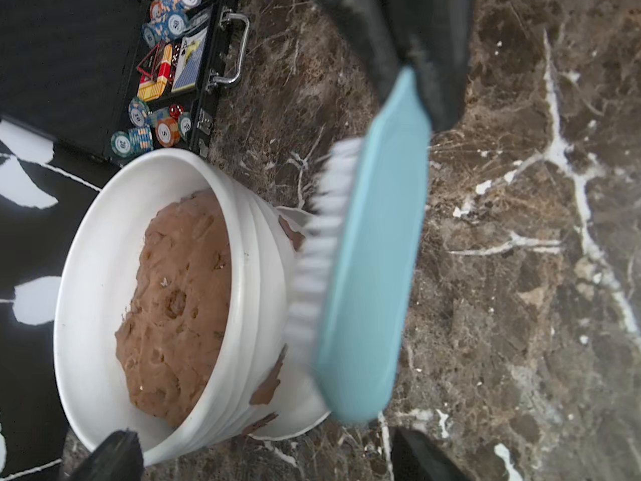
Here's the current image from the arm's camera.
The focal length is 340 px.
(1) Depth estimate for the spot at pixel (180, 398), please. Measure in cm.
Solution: 23.0 centimetres
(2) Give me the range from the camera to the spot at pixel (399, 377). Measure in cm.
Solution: 29.4 centimetres
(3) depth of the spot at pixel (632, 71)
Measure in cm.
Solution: 28.6 centimetres
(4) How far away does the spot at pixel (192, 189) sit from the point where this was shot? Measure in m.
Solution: 0.283 metres
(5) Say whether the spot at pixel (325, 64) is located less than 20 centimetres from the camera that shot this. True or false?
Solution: false
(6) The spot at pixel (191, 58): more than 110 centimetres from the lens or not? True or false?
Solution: false
